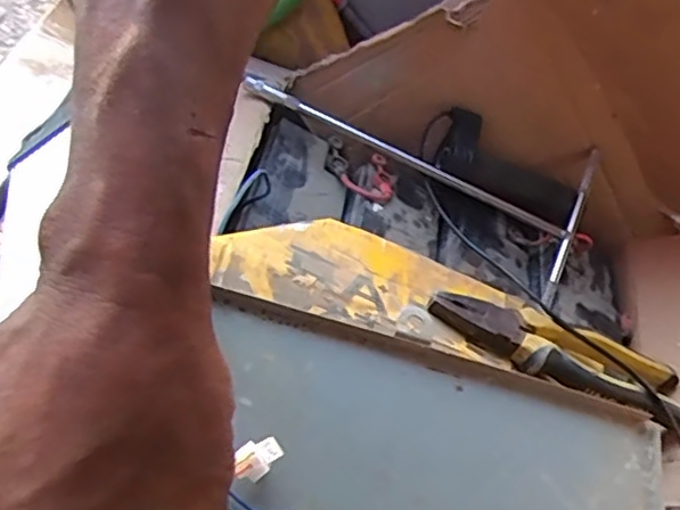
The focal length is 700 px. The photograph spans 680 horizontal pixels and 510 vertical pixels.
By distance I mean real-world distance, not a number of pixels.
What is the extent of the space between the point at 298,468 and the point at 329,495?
0.020 meters

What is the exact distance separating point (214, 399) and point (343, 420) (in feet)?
0.514

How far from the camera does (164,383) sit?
21.5 centimetres

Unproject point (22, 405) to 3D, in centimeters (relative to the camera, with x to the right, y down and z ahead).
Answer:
(-9.7, 4.6, 21.2)

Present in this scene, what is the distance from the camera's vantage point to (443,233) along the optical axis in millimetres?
585

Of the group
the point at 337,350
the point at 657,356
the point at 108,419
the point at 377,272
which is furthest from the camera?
the point at 657,356

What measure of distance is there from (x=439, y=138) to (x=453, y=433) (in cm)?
28.7

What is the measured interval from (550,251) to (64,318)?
18.20 inches

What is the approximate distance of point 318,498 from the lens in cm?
34.6

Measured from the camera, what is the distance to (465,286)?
49.5cm

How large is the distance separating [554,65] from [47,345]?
18.73 inches

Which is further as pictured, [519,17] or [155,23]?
[519,17]

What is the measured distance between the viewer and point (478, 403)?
0.395 m

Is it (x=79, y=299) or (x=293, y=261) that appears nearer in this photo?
(x=79, y=299)

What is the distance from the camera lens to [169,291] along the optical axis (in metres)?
0.217

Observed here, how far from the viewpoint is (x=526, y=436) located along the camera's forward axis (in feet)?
1.296

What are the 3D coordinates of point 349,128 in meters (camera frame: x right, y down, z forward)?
(0.008, -0.105, 0.575)

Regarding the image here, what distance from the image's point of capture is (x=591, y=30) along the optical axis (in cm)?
53.5

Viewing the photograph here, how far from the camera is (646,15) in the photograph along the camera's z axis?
1.654 ft

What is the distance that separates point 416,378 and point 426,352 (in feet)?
0.054

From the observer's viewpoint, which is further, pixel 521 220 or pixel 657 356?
pixel 521 220

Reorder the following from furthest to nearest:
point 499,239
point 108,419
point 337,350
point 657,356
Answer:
point 499,239, point 657,356, point 337,350, point 108,419

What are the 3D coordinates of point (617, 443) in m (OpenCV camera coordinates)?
(0.163, 0.111, 0.411)
